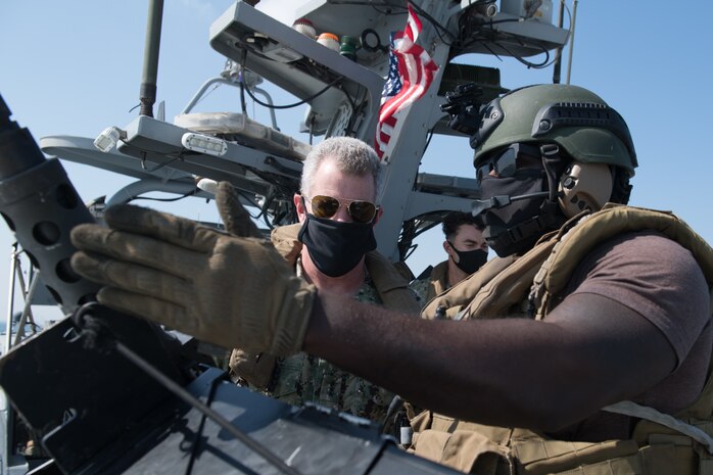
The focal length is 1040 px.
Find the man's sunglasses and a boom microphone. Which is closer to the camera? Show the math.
Man's sunglasses: at (350, 205), depth ≈ 189.6 cm
Boom microphone: at (502, 201), depth ≈ 157.1 cm
Depths: 157.1 < 189.6
Closer to the camera: boom microphone
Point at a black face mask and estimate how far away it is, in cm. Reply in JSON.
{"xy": [514, 215], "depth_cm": 156.7}
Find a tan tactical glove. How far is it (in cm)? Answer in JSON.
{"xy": [196, 279], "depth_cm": 112.5}
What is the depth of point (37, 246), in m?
1.213
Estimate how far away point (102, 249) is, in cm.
114.9
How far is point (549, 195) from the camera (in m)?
1.546
